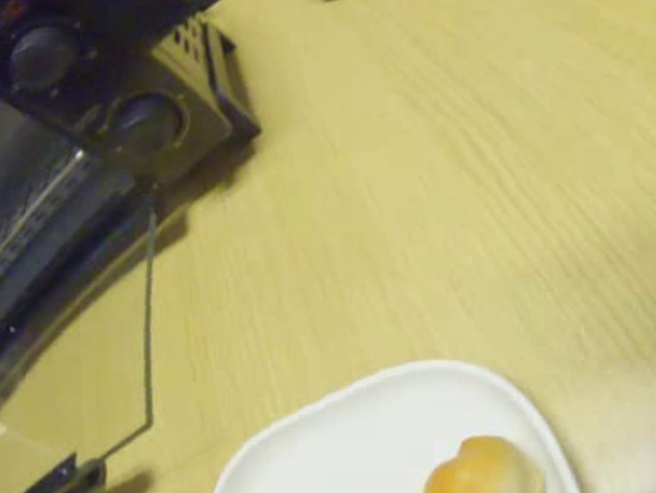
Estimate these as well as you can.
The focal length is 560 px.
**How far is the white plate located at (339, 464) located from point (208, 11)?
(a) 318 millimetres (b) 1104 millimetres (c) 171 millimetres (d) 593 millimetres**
d

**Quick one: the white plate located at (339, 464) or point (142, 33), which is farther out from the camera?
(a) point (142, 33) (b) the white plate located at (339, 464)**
a

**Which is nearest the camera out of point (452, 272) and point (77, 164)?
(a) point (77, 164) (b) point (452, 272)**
b

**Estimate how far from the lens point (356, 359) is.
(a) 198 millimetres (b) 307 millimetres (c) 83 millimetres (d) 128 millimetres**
a

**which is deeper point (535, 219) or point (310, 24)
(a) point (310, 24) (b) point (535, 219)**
a

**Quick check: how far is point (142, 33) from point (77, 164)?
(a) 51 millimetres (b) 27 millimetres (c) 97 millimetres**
c

